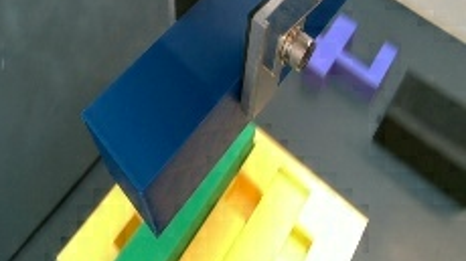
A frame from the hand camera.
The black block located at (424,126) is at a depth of 429 mm.
